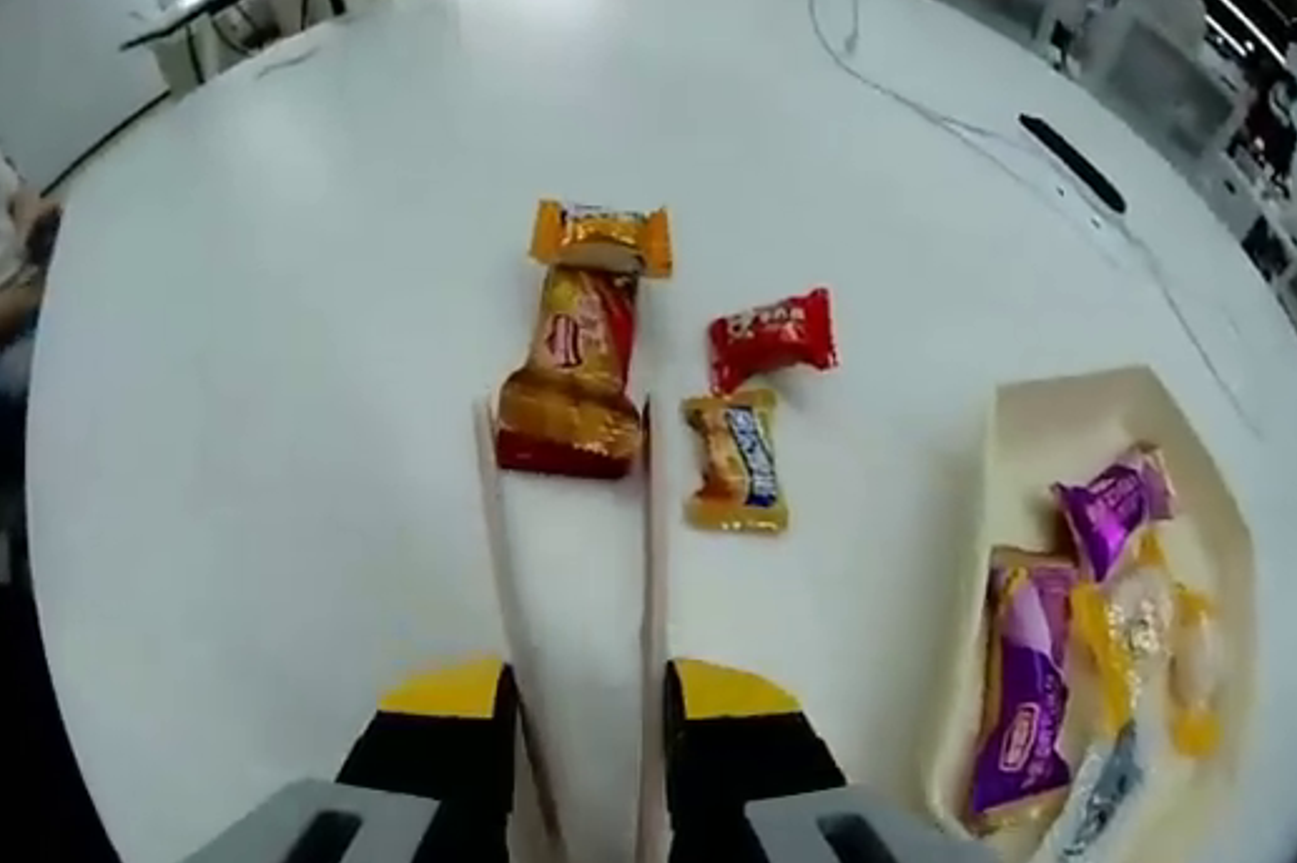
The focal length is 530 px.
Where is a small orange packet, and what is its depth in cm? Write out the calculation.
Pixel: (600, 237)
Edge pixels: (534, 232), (671, 244)
Size in pixels = sqrt((671 - 534)^2 + (244 - 232)^2) = 138 px
Physical size ≈ 4.5 cm
Depth = focal length * physical size / size in pixels = 530 * 4.5 / 138 = 17.3 cm
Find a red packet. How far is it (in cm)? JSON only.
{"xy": [773, 337], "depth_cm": 16.1}
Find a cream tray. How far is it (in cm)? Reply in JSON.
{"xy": [1022, 455], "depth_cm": 13.7}
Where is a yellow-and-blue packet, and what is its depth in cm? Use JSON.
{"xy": [738, 460], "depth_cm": 15.5}
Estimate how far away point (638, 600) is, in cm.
14.2
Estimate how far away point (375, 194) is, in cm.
27.9
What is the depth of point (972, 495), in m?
0.144
